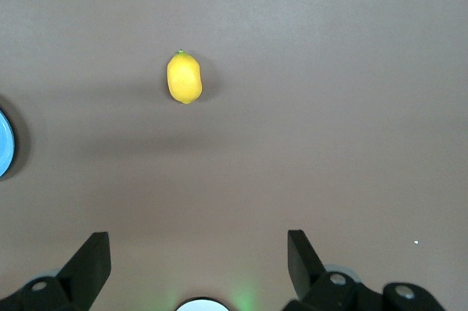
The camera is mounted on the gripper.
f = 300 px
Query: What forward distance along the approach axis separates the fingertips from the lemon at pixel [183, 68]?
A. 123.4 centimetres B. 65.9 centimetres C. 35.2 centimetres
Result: C
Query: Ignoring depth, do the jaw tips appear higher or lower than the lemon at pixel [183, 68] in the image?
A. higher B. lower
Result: B
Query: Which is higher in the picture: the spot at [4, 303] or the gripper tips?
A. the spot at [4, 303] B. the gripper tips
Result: B
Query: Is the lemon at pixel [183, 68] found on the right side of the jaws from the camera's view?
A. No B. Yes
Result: A
